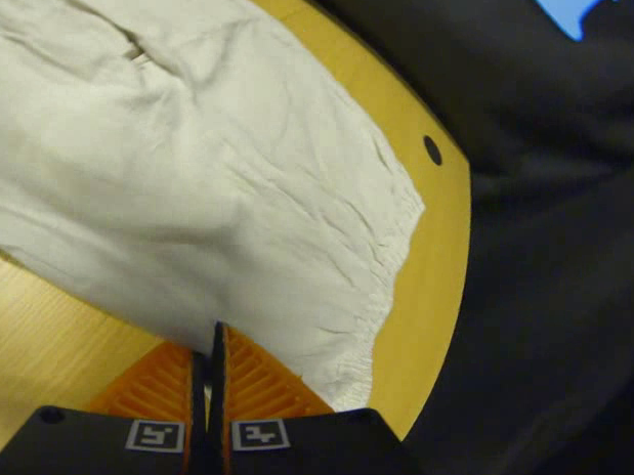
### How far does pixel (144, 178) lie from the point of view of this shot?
0.163 m

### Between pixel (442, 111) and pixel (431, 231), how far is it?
0.284 m

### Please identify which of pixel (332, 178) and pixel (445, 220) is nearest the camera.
Pixel (332, 178)

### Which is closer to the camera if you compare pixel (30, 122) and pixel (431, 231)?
Pixel (30, 122)

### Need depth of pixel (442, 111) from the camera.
0.528 m

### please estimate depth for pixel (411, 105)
0.473 m

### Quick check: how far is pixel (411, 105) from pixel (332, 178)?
0.295 m

